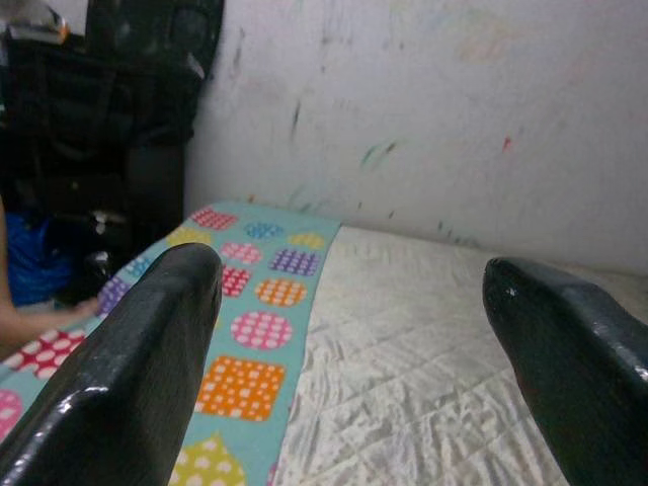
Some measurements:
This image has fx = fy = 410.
d_depth(the point at (323,255), the point at (599,293))	45.3 inches
closest between the point at (436,310) and the point at (347,240)	the point at (436,310)
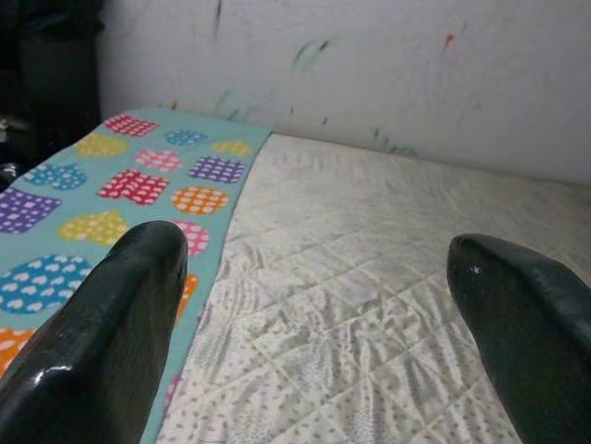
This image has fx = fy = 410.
d_depth(the point at (36,130), the point at (172,415))	25.1 inches
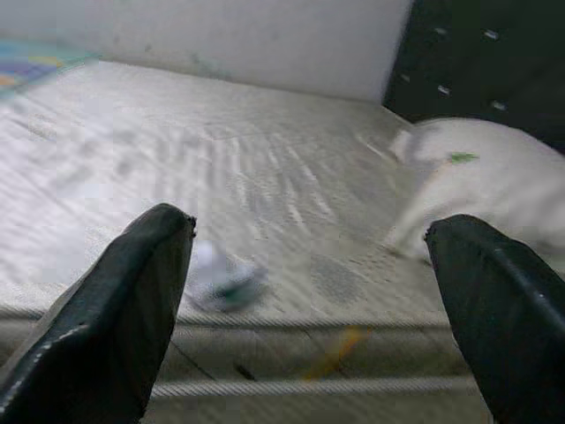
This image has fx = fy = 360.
d_depth(the point at (500,185), the point at (336,347))	4.9 inches
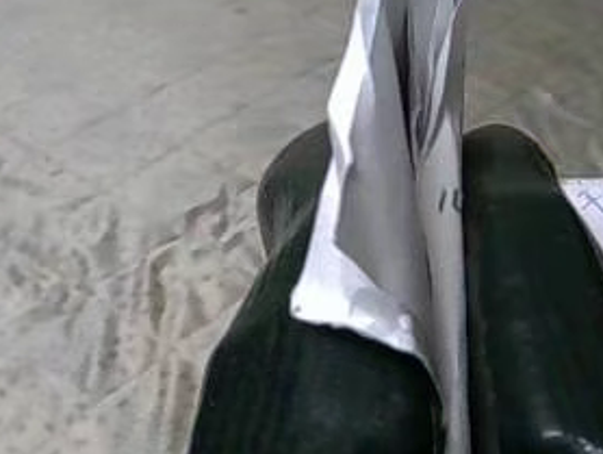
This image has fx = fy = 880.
d_depth(the point at (211,3), the point at (486,324))	40.0 inches
